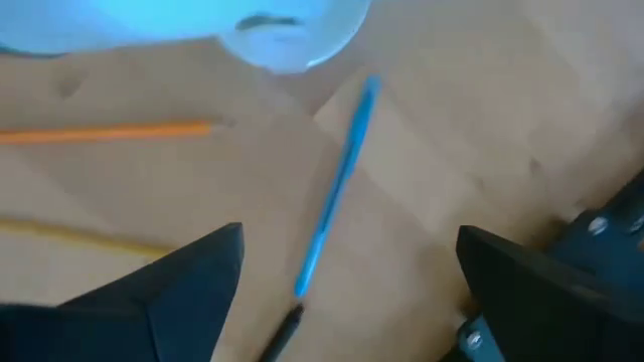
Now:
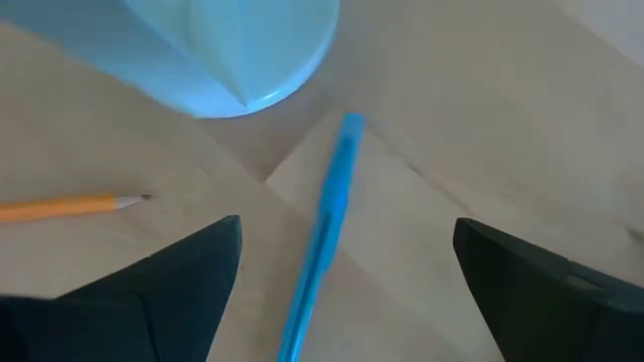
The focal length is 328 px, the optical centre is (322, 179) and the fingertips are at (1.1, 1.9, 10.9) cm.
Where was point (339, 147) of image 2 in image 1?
[364, 97]
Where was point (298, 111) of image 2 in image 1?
[336, 69]
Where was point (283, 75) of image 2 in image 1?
[328, 46]
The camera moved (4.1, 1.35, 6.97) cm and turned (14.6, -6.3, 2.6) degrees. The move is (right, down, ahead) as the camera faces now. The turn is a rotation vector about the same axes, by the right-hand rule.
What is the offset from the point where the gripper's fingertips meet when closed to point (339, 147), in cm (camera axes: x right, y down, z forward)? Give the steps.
Match in image 1: (364, 97)
Lens distortion: small
Corrected for the turn = (364, 97) rotated by (-14.6, 6.3, -2.6) degrees = (398, 179)
Parallax in x = 398 - 339 = 59 px
Pixels from centre = 398 - 322 = 76 px
Depth = (focal length × move right - pixels from centre × move ahead) / parallax = (328 × 4.1 - 76 × 6.97) / 59 = (1344.8 - 529.72) / 59 = 815.08 / 59 = 13.8 cm
Right of the camera = (x - centre x) × depth / focal length = (339 - 322) × 13.8 / 328 = 0.7 cm
Down from the camera = (y - centre y) × depth / focal length = (147 - 179) × 13.8 / 328 = -1.3 cm
From the fingertips = (right, down, depth) - fingertips = (0.7, -1.3, 13.8) - (1.1, 1.9, 10.9) = (-0.4, -3.2, 2.9) cm
Would the fingertips close on that exact spot? no
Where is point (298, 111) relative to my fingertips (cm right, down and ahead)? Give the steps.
Match in image 1: (336, 69)
Lens distortion: small
Corrected for the turn = (336, 69) rotated by (-14.6, 6.3, -2.6) degrees = (368, 155)
Parallax in x = 368 - 298 = 70 px
Pixels from centre = 368 - 322 = 46 px
Depth = (focal length × move right - pixels from centre × move ahead) / parallax = (328 × 4.1 - 46 × 6.97) / 70 = (1344.8 - 320.62) / 70 = 1024.18 / 70 = 14.6 cm
Right of the camera = (x - centre x) × depth / focal length = (298 - 322) × 14.6 / 328 = -1.1 cm
Down from the camera = (y - centre y) × depth / focal length = (111 - 179) × 14.6 / 328 = -3.0 cm
From the fingertips = (right, down, depth) - fingertips = (-1.1, -3.0, 14.6) - (1.1, 1.9, 10.9) = (-2.2, -4.9, 3.7) cm
Would the fingertips close on that exact spot? no
